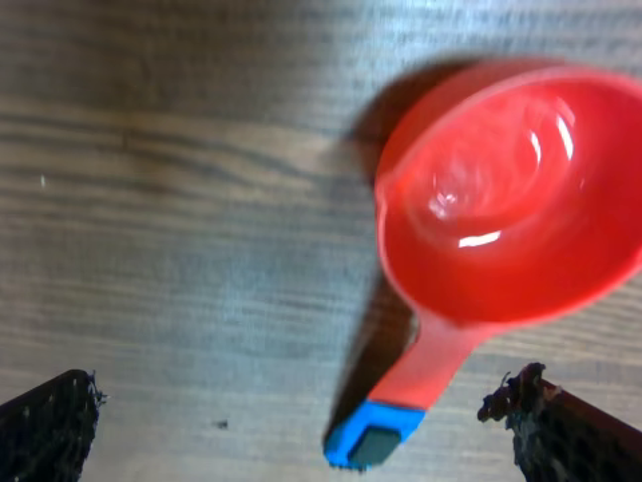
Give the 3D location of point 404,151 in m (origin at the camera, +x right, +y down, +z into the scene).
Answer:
(0.017, -0.018, 0.089)

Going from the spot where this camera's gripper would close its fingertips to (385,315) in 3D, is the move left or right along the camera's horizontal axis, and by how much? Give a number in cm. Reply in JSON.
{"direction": "right", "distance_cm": 2.5}

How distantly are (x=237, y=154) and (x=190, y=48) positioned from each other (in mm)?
28

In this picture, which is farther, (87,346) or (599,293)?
(87,346)

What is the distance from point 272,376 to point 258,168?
7.7cm

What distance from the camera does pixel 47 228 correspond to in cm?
12.6

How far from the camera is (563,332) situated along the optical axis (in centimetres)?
15.0

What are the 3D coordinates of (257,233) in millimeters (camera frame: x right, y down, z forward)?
(-19, -2, 129)

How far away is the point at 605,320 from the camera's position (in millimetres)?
148

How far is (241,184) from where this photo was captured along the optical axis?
0.122 meters

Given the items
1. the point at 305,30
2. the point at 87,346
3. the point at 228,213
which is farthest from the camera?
the point at 87,346

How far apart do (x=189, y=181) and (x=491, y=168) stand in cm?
8.3

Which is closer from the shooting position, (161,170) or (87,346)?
(161,170)

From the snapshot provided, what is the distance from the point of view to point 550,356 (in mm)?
155

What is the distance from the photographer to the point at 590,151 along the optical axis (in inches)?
4.18

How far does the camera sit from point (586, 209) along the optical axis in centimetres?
11.2

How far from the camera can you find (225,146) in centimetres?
11.7

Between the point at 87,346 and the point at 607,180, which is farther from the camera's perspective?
the point at 87,346

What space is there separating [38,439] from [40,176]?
0.244 ft

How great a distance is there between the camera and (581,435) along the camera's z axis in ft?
0.243

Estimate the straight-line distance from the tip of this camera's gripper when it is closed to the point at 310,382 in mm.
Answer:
65

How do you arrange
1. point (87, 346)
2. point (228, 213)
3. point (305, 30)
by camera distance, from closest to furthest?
1. point (305, 30)
2. point (228, 213)
3. point (87, 346)

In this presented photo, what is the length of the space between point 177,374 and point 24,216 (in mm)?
72

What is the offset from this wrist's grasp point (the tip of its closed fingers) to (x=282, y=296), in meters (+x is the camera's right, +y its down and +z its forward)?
(-0.009, -0.016, 0.045)

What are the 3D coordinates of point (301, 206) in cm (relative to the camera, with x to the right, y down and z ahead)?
(-0.6, -1.0, 12.6)

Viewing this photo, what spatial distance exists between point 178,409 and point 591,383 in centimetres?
15.4

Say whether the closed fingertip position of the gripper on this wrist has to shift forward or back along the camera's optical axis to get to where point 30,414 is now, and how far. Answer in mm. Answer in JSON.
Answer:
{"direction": "back", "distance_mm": 22}
